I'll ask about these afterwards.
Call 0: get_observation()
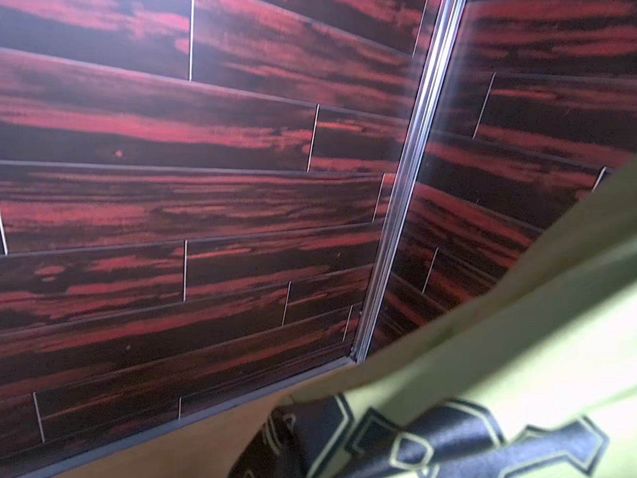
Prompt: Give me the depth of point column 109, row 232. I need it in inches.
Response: Approx. 19.2 inches

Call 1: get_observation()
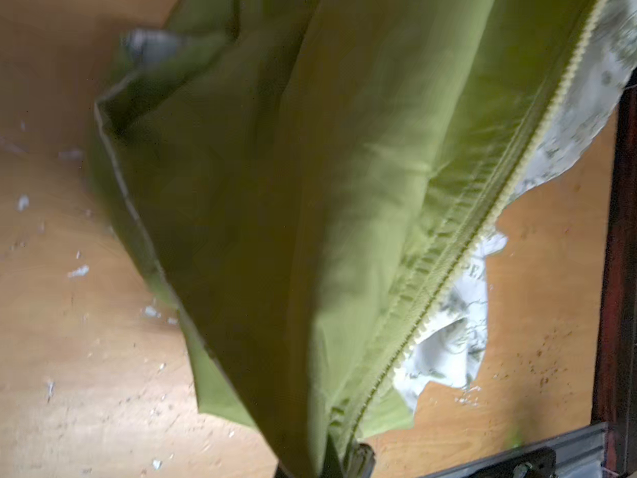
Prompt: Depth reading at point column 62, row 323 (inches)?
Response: Approx. 7.9 inches

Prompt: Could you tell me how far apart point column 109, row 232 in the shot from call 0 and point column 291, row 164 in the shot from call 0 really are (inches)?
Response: Approx. 12.4 inches

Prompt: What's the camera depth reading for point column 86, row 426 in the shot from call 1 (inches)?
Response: Approx. 8.1 inches

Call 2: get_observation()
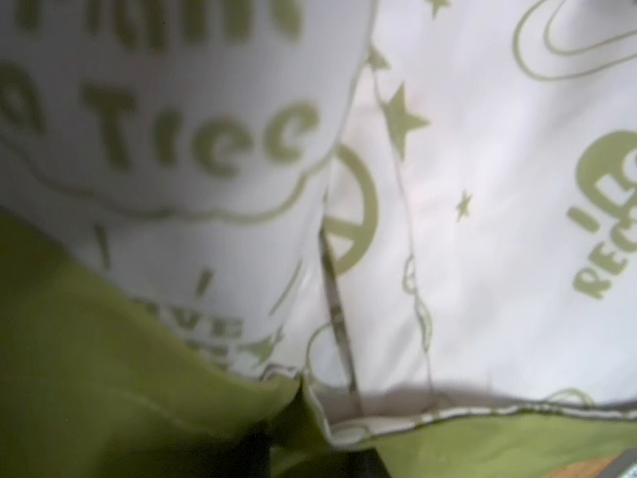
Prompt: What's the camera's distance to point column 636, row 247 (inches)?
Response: Approx. 4.1 inches

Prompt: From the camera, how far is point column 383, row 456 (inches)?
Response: Approx. 3.6 inches

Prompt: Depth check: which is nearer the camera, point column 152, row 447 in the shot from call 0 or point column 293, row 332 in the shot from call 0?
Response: Point column 152, row 447 in the shot from call 0

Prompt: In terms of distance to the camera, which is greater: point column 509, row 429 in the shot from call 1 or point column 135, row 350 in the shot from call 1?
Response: Point column 509, row 429 in the shot from call 1

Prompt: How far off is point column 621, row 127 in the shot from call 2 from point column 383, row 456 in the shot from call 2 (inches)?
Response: Approx. 4.3 inches

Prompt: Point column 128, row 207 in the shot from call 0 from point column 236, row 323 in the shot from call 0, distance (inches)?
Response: Approx. 12.1 inches

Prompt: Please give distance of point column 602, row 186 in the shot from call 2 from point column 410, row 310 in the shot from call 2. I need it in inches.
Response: Approx. 2.5 inches

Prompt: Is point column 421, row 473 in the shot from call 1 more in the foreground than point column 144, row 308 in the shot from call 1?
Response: Nope

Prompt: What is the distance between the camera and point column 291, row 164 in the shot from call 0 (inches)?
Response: Approx. 24.8 inches

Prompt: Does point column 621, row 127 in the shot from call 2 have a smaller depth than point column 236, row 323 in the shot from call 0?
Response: Yep

